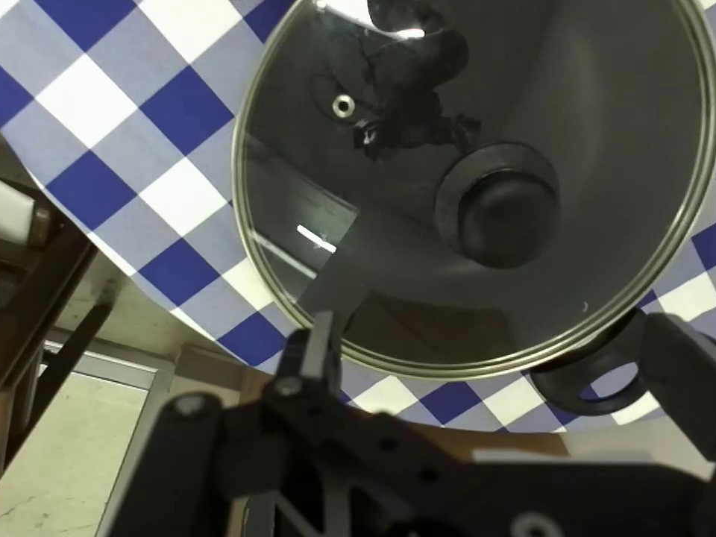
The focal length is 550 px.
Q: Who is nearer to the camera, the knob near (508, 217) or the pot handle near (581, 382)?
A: the knob
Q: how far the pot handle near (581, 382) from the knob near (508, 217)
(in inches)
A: 6.5 in
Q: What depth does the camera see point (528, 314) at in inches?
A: 13.3 in
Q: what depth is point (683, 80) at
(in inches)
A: 10.7 in
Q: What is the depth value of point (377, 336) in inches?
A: 13.5 in
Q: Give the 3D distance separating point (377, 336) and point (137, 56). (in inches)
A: 8.7 in
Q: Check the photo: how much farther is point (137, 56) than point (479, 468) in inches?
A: 9.8 in
